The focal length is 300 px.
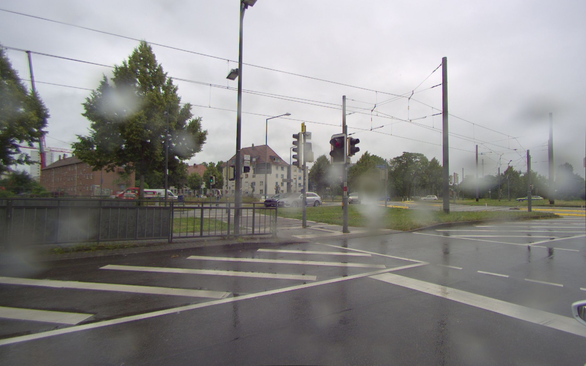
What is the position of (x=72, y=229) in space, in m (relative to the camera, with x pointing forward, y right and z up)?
(6.15, -4.56, -0.87)

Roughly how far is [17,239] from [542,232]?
14109 millimetres

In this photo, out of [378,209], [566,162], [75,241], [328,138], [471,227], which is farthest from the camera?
[566,162]

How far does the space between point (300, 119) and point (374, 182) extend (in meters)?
68.7

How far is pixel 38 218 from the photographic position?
19.2ft

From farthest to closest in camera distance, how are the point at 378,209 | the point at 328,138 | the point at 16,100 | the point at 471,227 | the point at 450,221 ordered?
1. the point at 16,100
2. the point at 378,209
3. the point at 450,221
4. the point at 471,227
5. the point at 328,138

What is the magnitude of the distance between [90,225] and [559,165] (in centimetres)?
9538

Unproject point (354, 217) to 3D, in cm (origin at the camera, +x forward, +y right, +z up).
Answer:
(1409, 276, -146)

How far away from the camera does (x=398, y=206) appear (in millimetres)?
23659

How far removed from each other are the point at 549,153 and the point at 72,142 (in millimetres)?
43724

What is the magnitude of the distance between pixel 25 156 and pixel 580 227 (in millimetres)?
35216

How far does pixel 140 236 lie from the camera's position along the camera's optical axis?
6.74m

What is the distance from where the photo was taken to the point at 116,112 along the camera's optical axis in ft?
84.9

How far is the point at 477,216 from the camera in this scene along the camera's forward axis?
13069 mm

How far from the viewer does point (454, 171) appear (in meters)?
35.8

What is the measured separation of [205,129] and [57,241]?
2402 centimetres

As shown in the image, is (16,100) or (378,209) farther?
(16,100)

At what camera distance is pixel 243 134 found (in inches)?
718

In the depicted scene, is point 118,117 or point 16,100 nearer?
point 16,100

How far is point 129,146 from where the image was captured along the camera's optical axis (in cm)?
2683

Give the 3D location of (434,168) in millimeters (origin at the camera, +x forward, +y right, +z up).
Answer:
(79691, 36888, 4242)

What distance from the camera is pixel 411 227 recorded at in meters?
10.7

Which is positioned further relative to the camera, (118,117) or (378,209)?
(118,117)
